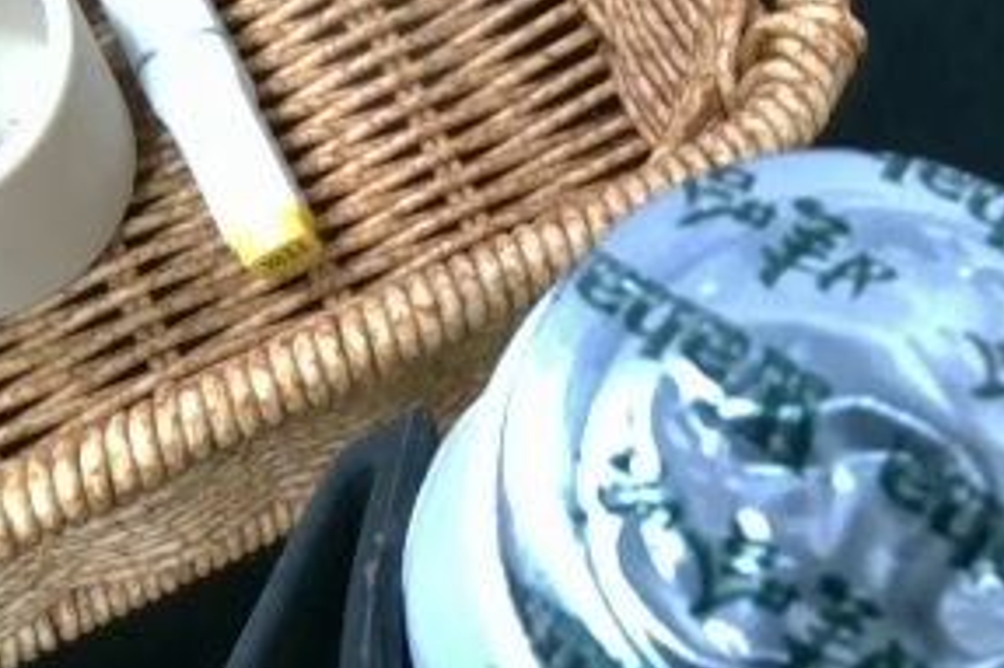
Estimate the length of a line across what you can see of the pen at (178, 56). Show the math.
Real size ~ 1.6 cm
Opposite edges: (137, 77), (225, 33)
Apparent size = sqrt((225 - 137)**2 + (77 - 33)**2) = 98 px
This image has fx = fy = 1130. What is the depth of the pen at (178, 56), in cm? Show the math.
Depth = focal length * real size / apparent size = 1130 * 1.6 / 98 = 18.4 cm
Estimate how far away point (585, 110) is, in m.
0.20
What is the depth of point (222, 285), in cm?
18.5
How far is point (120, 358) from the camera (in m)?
0.18
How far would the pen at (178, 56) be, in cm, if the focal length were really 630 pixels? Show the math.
Depth = focal length * real size / apparent size = 630 * 1.6 / 98 = 10.3 cm
